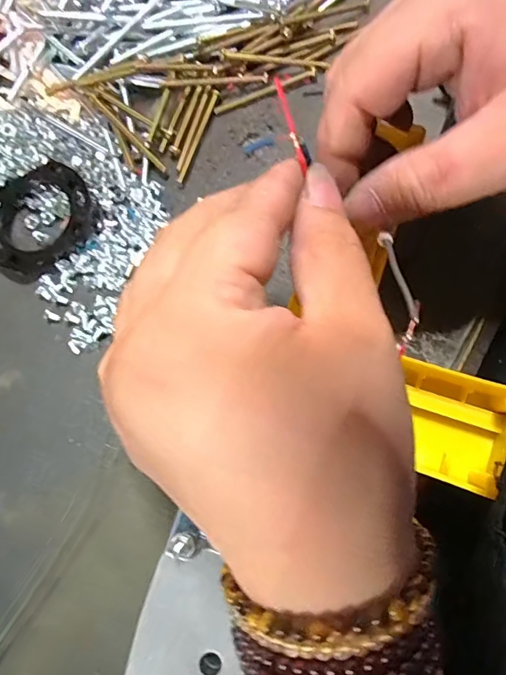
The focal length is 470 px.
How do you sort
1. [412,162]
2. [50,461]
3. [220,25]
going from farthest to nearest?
[220,25] > [50,461] > [412,162]

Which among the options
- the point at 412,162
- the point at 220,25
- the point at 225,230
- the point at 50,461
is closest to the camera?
the point at 225,230

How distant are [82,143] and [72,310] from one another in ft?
0.293

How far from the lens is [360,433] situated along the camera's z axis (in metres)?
0.101

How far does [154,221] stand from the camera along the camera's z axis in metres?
0.240

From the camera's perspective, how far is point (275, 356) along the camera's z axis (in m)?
0.101

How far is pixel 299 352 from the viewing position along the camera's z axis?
10.4cm

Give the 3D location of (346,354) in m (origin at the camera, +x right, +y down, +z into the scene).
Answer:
(0.022, 0.004, 0.108)

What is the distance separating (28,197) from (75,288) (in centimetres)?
5.7

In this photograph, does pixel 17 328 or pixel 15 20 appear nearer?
pixel 17 328

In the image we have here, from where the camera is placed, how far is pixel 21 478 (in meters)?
0.223

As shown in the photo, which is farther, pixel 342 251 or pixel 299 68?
pixel 299 68

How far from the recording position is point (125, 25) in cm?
26.1

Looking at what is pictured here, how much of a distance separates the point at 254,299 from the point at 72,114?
210mm

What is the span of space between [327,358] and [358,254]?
38mm

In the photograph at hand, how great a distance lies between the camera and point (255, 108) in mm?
245

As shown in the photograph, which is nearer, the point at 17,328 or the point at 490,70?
the point at 490,70

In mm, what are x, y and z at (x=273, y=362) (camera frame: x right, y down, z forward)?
(5, 5, 100)

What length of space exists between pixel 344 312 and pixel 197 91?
191 mm

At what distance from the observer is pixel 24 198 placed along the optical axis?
25.3 cm

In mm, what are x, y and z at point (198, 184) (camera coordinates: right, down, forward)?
(-26, -77, 239)

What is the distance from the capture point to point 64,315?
23.8cm
